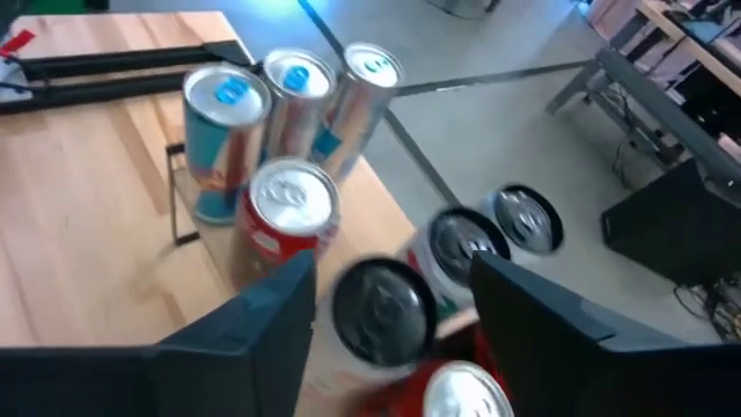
**In the wrist view, how should the gripper be shifted to sit in line with the white-and-silver can @ (296, 74)? Answer in a sentence.**
6.2 cm left and 4.9 cm up should do it.

**How far should I advance the hand so its fingertips are level with the black lid @ (384, 317)? Tell me briefly.**
5.0 cm forward.

**Looking at the wrist feed, should the fingers be moved up or down to point at the black lid @ (384, 317)? Tell me briefly.**
Down, in the camera frame.

**How far laterally do the gripper fingers have to travel to be aligned with the black-topped can @ (461, 232)? Tell me briefly.**
4.4 cm right, more or less.

**With 10 cm more along my pointing direction, would I still be short of the white-and-silver can @ (296, 74)? Reply YES or NO.**
YES

**How far must the arm move sideways so the gripper is aligned with the black lid @ (384, 317)? Tell me briefly.**
0.3 cm left, roughly.

**What's the depth of the black-topped can @ (461, 232) in this frame? Tell me briefly.**
Looks like 22.0 cm.

